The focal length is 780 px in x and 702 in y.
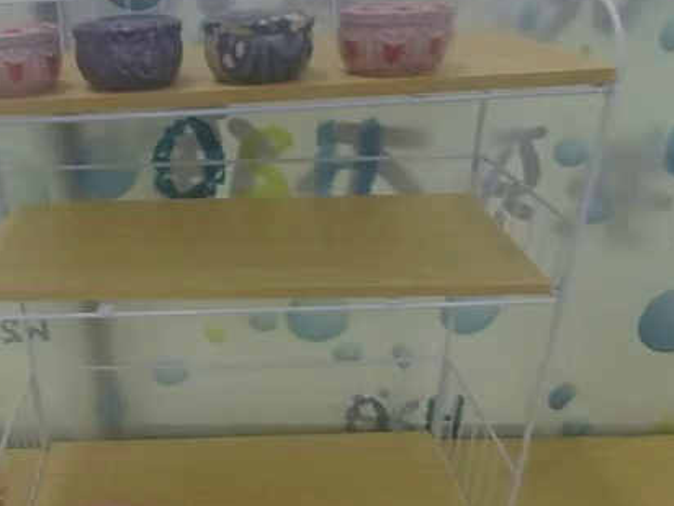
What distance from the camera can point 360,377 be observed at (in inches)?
30.89

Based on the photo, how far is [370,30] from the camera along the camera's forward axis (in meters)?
0.434

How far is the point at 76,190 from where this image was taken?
25.47 inches

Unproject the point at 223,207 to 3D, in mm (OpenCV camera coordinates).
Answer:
(-97, -43, 667)

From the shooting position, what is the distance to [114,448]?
729 mm

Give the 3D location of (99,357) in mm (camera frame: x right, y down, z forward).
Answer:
(-229, 112, 726)

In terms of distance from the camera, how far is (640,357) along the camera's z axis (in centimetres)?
80.7

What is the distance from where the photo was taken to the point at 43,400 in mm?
715

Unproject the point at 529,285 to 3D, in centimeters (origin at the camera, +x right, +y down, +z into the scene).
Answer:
(11.5, 2.4, 51.5)

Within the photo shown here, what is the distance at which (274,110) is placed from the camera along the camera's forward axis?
0.669 meters

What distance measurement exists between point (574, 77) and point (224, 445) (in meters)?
0.468

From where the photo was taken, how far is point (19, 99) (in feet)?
1.344

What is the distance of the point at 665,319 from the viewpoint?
787 millimetres
